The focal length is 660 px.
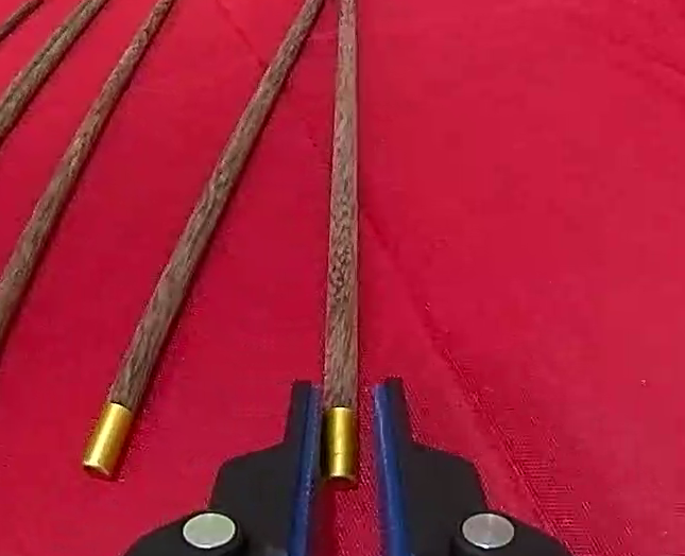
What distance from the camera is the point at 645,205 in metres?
0.17

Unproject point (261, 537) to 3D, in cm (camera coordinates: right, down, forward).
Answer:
(-1.0, 3.3, 7.9)

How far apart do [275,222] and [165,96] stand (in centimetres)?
7.9

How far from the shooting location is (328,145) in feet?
0.64

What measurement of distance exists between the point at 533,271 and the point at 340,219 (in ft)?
0.17

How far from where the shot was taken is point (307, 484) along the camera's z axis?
0.09 meters

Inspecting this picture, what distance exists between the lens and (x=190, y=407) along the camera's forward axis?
0.14 metres

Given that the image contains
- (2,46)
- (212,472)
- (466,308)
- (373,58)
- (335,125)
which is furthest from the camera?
(2,46)

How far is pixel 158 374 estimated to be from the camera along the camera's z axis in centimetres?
14.5

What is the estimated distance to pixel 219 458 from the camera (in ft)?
0.43

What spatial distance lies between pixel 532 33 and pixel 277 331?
0.16 m

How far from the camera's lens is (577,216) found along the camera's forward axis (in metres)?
0.17

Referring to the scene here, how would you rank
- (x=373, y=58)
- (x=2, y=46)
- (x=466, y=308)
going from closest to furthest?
(x=466, y=308)
(x=373, y=58)
(x=2, y=46)

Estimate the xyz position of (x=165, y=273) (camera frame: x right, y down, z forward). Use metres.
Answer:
(-0.045, -0.001, 0.161)

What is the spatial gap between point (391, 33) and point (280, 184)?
94 mm

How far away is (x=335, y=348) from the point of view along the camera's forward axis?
0.14 meters

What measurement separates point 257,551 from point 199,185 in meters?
0.13

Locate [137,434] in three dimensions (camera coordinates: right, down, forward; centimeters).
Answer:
(-4.4, 3.4, 13.5)

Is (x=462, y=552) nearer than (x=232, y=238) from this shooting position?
Yes

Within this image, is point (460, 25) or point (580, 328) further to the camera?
point (460, 25)

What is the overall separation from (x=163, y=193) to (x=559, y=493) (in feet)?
0.44

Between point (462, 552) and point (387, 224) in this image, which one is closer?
point (462, 552)

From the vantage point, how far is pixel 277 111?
0.21 meters
